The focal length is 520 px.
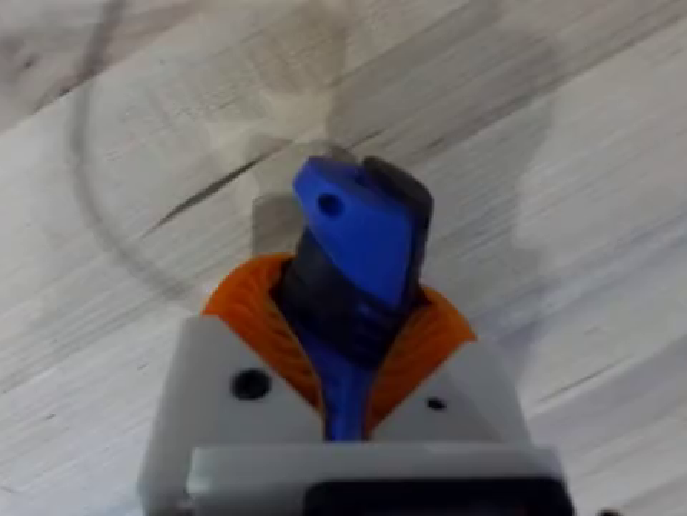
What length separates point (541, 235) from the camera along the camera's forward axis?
9.26 inches

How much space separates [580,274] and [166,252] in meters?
0.187

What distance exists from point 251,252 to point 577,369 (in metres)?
0.170

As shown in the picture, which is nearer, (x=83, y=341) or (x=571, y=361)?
(x=83, y=341)

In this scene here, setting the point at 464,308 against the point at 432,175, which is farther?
the point at 464,308

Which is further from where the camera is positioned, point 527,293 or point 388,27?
point 527,293

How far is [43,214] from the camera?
0.707 feet

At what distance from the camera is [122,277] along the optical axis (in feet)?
0.747

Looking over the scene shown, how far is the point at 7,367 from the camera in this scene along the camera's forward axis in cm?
23.9

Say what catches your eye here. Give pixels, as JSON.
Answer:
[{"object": "screwdriver", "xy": [359, 250]}]

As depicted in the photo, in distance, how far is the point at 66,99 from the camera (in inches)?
7.88

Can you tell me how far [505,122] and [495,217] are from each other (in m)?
0.041

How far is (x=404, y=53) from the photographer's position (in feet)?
0.666

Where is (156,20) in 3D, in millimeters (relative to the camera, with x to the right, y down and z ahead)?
(-69, -88, 192)

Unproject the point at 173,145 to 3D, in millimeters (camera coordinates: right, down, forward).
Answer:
(-68, -45, 209)

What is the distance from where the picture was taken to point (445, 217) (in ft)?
0.751

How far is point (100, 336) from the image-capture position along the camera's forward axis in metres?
0.237

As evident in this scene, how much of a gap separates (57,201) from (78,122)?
0.113 feet
